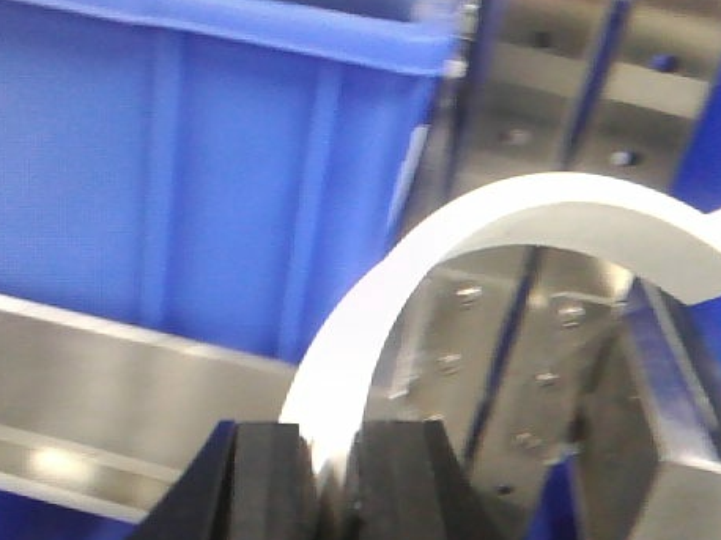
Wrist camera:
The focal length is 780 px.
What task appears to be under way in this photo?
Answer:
The gripper appears to be handling a curved white object.
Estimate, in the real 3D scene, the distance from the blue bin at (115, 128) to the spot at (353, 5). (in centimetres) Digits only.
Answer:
11.0
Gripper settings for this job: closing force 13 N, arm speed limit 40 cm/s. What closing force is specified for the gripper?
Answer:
The specified closing force is 13 N.
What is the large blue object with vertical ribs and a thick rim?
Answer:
A plastic bin
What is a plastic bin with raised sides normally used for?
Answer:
It is normally used for holding and storing items.
